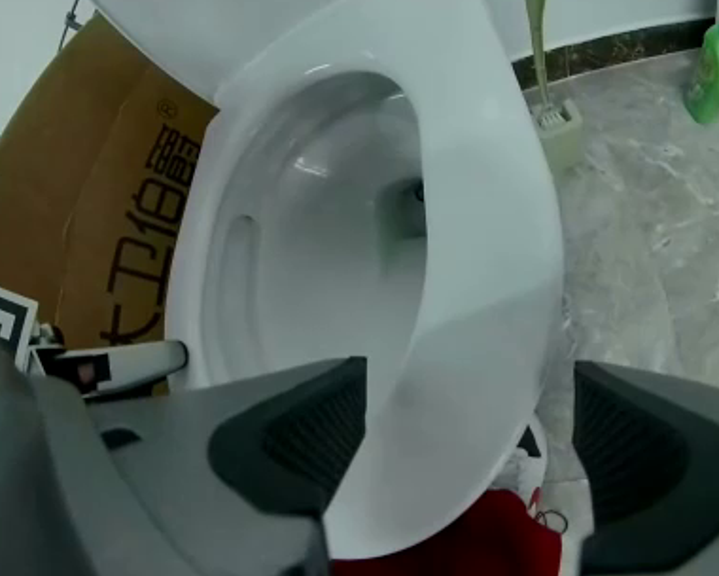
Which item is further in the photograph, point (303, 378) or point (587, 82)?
point (587, 82)

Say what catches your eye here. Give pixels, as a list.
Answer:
- toilet brush (542,54)
- seat (485,224)

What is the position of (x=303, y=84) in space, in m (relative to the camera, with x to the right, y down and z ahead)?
(-0.063, -0.178, 0.228)

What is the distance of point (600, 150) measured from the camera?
35.6 centimetres

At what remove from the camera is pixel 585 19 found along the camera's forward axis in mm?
269

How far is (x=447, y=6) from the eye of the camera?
0.457 feet

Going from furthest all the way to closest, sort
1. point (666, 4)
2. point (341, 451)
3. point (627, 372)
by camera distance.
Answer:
1. point (666, 4)
2. point (341, 451)
3. point (627, 372)

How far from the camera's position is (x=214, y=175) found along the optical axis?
0.977 ft

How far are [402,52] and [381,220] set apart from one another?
0.808 ft

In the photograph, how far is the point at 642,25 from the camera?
22.1 centimetres

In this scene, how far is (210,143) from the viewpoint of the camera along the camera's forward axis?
1.046 feet

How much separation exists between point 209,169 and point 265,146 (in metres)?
0.074

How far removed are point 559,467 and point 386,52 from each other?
0.578 m

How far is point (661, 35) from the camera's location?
0.214 meters

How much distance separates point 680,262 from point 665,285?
48 mm

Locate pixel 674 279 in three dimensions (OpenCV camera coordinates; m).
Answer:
(0.466, 0.018, 0.269)

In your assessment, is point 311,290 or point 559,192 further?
point 559,192

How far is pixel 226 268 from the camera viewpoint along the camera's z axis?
31.7cm
